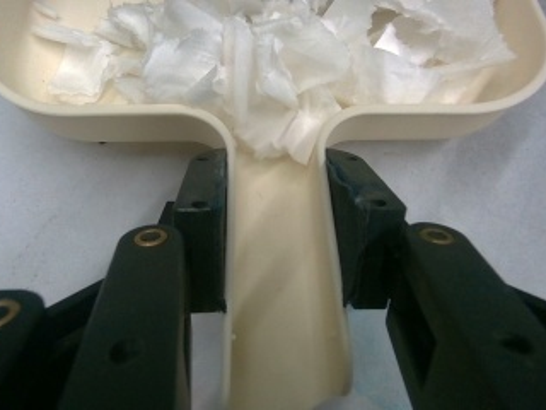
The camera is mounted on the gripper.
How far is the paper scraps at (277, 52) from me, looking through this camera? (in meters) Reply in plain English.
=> Around 0.094 m.
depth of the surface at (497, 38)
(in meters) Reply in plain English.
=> The camera is 0.110 m from the surface at (497, 38).
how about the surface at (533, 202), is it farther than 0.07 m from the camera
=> yes
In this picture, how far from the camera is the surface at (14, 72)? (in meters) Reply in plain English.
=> Approximately 0.105 m.
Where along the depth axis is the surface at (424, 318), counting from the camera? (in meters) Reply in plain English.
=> About 0.067 m.
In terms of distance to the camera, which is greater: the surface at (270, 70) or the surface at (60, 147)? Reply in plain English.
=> I'd go with the surface at (60, 147).
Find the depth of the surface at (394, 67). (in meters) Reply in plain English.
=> 0.103 m from the camera.
